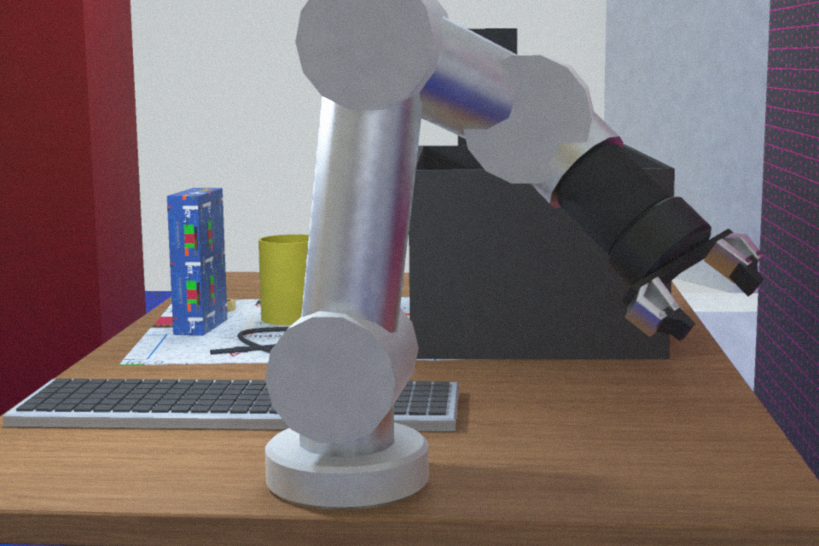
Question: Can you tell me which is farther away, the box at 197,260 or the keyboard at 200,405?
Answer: The box.

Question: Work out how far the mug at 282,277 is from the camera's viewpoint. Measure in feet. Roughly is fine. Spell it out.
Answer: Five feet.

